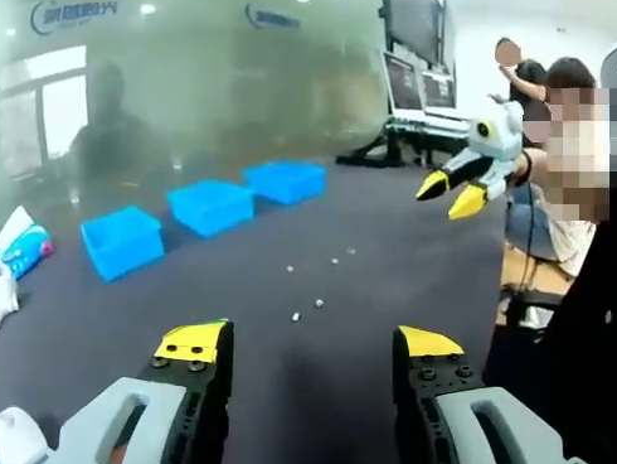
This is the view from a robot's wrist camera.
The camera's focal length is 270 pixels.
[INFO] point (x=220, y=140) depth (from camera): 70 cm
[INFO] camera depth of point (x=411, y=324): 23 cm
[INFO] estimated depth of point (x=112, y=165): 49 cm
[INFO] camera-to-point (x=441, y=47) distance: 96 cm
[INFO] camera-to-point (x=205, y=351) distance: 8 cm
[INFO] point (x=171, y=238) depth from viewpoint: 42 cm
